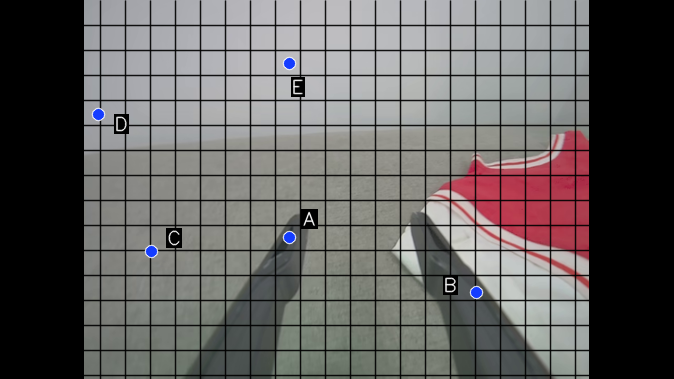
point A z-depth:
9.6 cm.
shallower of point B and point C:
Point B.
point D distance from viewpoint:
44.0 cm.
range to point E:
43.3 cm.
